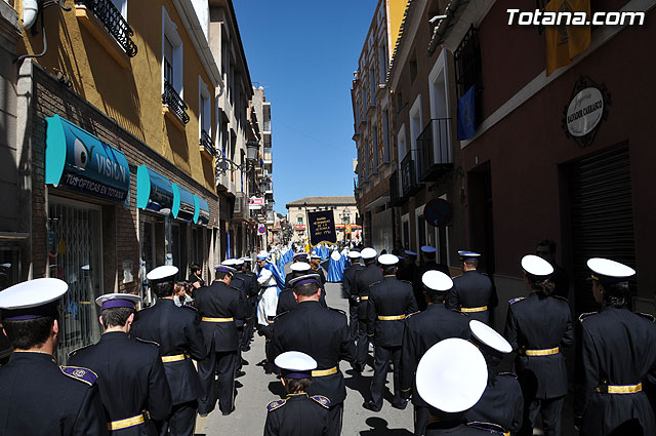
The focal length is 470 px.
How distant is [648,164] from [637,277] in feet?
3.93

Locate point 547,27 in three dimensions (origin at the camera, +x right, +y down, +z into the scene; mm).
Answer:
(3003, -2604, 6383)

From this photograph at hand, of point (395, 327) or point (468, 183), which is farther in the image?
point (468, 183)

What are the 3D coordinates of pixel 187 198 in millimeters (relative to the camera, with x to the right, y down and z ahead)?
(-3494, -483, 11586)

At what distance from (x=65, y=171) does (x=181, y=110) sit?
7225mm

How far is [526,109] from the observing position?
7656 millimetres

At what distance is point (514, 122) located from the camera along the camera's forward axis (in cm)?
826

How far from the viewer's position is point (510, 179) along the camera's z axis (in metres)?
8.49

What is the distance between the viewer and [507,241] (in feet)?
28.5

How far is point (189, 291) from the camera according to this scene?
8664 millimetres

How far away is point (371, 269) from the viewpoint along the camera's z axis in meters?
8.25

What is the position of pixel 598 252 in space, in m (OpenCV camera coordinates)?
(3.51, 0.45, 6.08)

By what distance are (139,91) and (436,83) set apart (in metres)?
8.78

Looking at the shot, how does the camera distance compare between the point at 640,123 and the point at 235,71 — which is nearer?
the point at 640,123

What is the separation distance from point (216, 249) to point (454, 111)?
34.2ft

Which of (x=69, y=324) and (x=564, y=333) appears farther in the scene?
(x=69, y=324)

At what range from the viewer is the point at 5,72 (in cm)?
450

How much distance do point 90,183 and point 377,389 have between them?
4.48m

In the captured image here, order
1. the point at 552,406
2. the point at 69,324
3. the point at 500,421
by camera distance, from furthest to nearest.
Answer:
the point at 69,324 > the point at 552,406 > the point at 500,421

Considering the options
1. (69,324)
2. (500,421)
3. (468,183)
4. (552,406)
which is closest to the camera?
(500,421)

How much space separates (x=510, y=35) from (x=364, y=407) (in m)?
6.62

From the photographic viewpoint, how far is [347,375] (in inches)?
308

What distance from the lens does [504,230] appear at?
8836 mm
